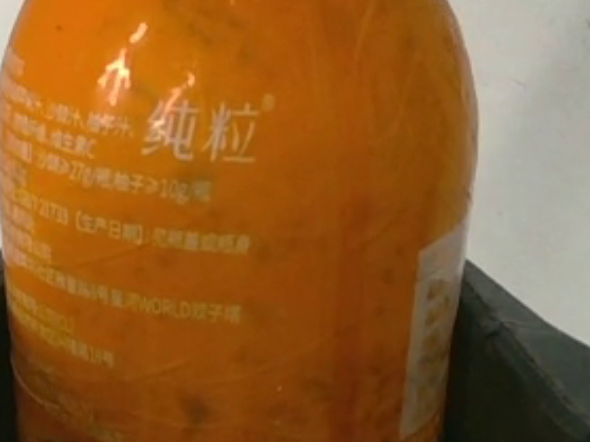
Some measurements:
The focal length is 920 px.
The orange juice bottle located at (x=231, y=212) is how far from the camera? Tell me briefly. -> Depth: 9.3 centimetres.
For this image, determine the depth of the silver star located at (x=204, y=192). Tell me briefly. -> I can't spot any silver star.
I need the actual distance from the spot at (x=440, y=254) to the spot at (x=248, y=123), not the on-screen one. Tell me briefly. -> The distance is about 3.1 centimetres.
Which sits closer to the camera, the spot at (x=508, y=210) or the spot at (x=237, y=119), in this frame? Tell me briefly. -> The nearer one is the spot at (x=237, y=119).
